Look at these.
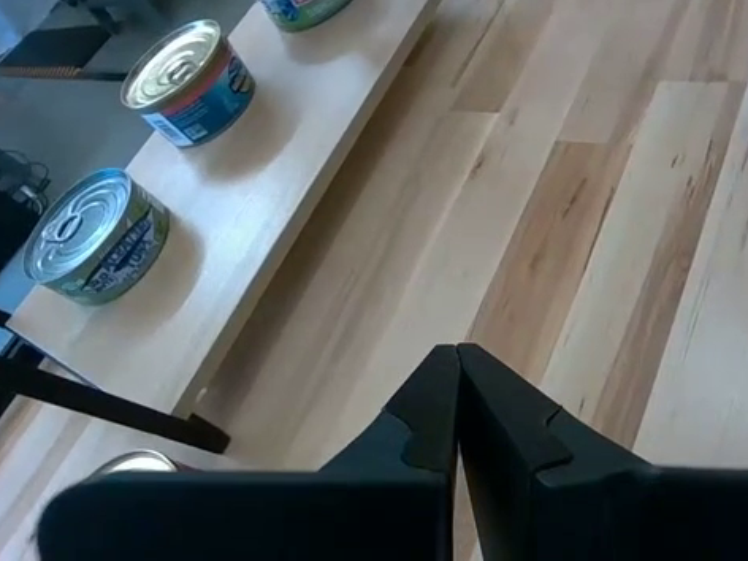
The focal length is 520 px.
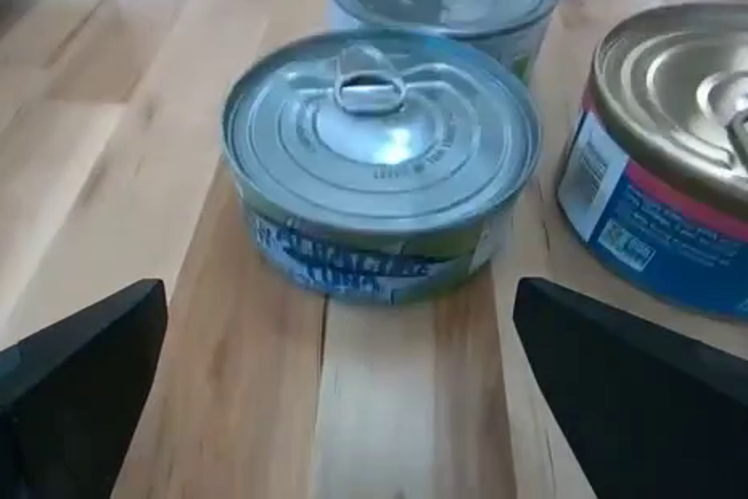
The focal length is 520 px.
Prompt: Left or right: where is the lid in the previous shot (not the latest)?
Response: left

